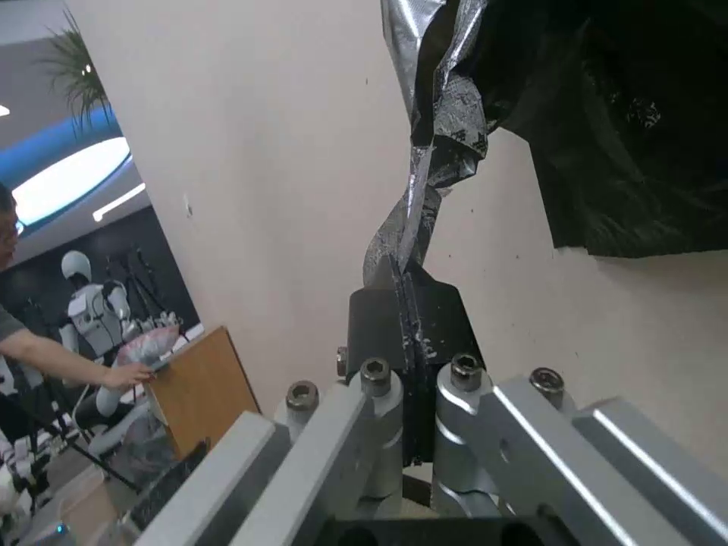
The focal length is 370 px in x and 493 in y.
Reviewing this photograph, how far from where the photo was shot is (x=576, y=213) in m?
0.398

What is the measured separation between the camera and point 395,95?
54.0 centimetres
